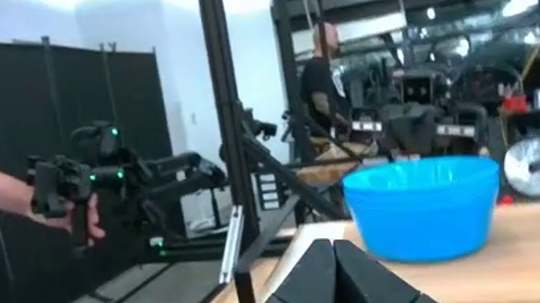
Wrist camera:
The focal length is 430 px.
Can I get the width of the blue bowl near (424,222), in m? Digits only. 0.103
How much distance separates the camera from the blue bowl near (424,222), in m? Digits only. 0.302
